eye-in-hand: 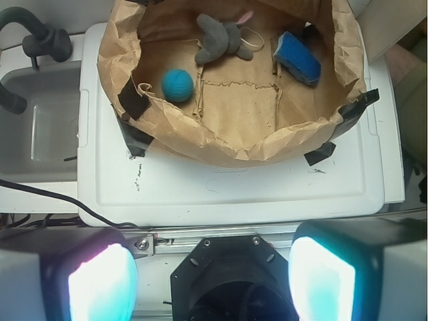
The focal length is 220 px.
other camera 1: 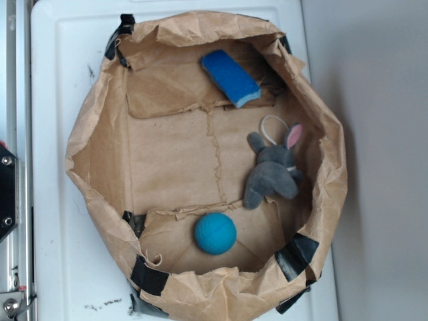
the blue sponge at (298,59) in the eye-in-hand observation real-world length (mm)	71
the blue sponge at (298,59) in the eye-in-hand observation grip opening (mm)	33
